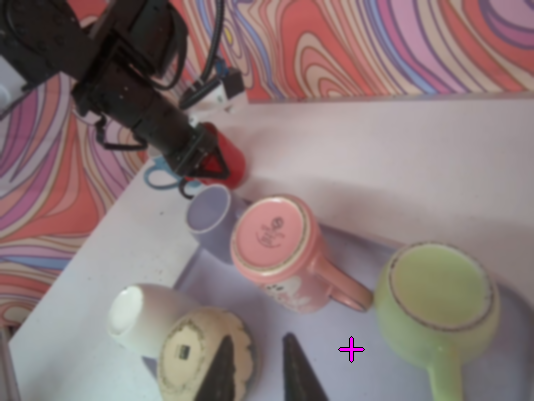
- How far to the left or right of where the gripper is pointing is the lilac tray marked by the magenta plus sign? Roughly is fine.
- Right: 10cm.
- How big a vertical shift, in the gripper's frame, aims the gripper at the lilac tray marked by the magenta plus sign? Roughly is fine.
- Down: 14cm.
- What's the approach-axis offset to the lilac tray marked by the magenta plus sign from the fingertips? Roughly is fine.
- 9cm.
